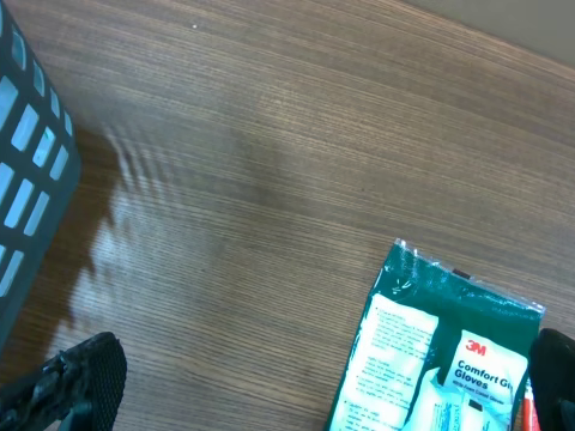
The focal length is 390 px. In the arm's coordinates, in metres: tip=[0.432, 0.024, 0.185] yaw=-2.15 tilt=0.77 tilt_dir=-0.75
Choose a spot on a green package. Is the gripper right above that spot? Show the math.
Green package: at (435, 372)
Where the gripper would land: (281, 342)
Offset right in the image ≈ 0.111 m
Offset up in the image ≈ -0.020 m
Image right, in the arm's axes = (cos(yaw), sin(yaw)) = (cos(-2.15), sin(-2.15)) = (-0.547, -0.837)
Image up, in the arm's axes = (-sin(yaw), cos(yaw)) = (0.837, -0.547)
Move = offset right × image right + offset up × image up = 0.111 × (-0.547, -0.837) + (-0.020) × (0.837, -0.547) = (-0.077, -0.082) m
Target = tip + move = (0.432, 0.024) + (-0.077, -0.082) = (0.355, -0.058) m
Distance to move = √((-0.077)² + (-0.082)²) = 0.112 m
Lined up (within 0.02 m)? 0.112 ≥ 0.02, so no
